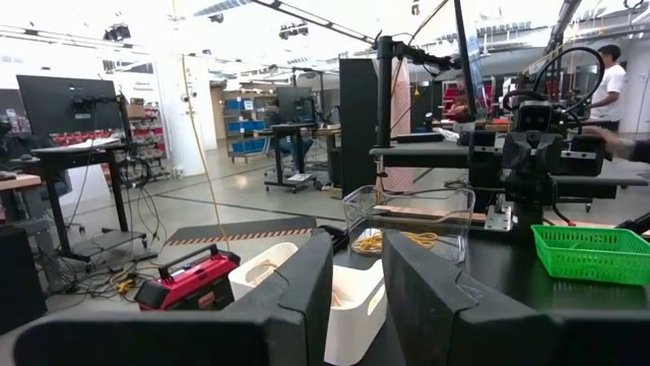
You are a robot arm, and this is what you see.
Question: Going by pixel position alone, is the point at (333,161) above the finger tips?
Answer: yes

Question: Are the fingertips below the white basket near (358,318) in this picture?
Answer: no

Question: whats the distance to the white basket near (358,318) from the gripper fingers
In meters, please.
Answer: 0.283 meters

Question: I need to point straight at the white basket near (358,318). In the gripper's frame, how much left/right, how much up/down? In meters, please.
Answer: right 0.022 meters, then down 0.205 meters

